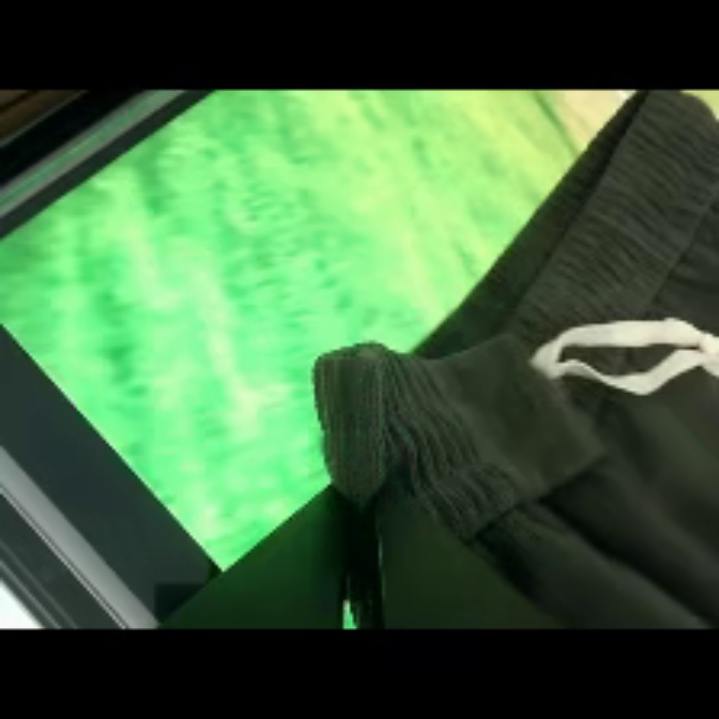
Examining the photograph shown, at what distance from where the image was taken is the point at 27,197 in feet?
1.14

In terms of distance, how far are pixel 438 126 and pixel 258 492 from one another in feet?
0.66

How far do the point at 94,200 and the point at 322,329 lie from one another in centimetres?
12.1

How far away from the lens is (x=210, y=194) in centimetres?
36.2

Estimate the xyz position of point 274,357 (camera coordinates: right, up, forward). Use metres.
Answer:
(-0.027, 0.007, 0.346)

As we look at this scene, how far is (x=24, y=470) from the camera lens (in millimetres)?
324

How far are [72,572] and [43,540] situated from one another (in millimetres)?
18

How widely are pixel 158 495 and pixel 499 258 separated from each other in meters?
0.19

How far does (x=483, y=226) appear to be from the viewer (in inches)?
14.66

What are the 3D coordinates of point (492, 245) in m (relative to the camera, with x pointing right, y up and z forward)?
(0.075, 0.061, 0.370)

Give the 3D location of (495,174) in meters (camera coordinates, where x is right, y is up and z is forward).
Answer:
(0.079, 0.098, 0.380)

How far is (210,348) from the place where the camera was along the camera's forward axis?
13.55 inches

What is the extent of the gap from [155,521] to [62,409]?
0.06m

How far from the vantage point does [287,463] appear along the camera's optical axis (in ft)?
1.10

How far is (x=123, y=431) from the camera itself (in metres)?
0.33

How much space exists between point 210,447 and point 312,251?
0.10 meters

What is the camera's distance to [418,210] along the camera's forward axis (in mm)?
371

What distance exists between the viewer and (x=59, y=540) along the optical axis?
0.32m
